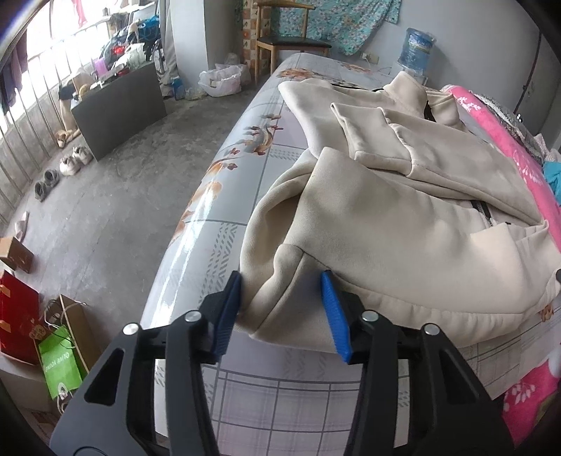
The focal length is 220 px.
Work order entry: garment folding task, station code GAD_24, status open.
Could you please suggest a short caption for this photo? Beige garment laid on a bed
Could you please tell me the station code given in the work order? GAD_24
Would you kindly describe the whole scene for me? A beige garment is spread out, partly folded, on a bed covered with a pale patterned sheet, with dark gripper fingers in the foreground. To the left is a grey floor with shoes, a white plastic bag and some boxes. A wooden chair with a teal patterned cloth and a large blue water bottle stand in the background.
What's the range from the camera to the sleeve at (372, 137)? As far as I can tell, the sleeve at (372, 137) is 8.0 inches from the camera.
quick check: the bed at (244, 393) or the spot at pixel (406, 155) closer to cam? Depth-wise, of the bed at (244, 393) and the spot at pixel (406, 155), the nearer is the bed at (244, 393).
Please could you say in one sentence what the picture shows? The picture shows a robot's or hand-held gripper's dark fingers in front of a beige garment lying on a bed in a lived-in room.
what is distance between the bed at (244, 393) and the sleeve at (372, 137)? The bed at (244, 393) and the sleeve at (372, 137) sit about 9.7 inches from each other.
